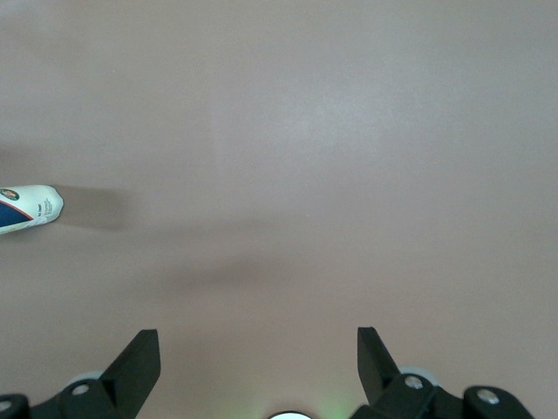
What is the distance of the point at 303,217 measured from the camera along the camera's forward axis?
64.8 centimetres

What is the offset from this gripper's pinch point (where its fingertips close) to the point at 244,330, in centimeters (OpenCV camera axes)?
(-6.4, 18.3, 52.0)

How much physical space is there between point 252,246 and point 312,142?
22.9cm

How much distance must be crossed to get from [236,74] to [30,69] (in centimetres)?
37.6

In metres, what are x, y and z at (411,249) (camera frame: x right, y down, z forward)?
(0.255, 0.075, 0.657)

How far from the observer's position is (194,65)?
60.8cm

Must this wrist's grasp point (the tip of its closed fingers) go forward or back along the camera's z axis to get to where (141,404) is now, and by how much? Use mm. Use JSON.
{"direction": "back", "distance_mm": 33}

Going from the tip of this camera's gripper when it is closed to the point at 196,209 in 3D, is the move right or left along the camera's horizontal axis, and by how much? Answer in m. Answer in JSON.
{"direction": "left", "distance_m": 0.151}

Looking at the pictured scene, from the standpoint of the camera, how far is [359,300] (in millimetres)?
673

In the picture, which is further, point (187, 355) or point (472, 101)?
point (187, 355)

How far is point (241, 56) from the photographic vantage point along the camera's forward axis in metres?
0.60

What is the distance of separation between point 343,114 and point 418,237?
27.7cm

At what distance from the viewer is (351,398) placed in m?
0.71

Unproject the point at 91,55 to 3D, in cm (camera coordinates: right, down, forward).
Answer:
(-34.3, -28.2, 60.6)

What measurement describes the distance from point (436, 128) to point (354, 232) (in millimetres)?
245

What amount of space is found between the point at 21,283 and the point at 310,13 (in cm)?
76.0

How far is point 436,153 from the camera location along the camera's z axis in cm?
62.8

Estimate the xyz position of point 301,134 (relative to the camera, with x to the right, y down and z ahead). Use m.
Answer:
(0.037, -0.141, 0.625)

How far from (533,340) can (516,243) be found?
21.0cm

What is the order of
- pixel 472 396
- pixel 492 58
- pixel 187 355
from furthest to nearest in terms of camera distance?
pixel 187 355 > pixel 492 58 > pixel 472 396

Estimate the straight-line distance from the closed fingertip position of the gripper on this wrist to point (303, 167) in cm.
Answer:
49.4

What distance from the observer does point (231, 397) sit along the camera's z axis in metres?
0.71

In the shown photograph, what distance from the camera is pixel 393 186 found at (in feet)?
2.10

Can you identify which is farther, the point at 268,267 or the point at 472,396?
the point at 268,267

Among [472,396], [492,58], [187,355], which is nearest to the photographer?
[472,396]

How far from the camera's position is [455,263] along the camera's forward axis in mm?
660

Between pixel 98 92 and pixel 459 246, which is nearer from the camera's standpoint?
pixel 98 92
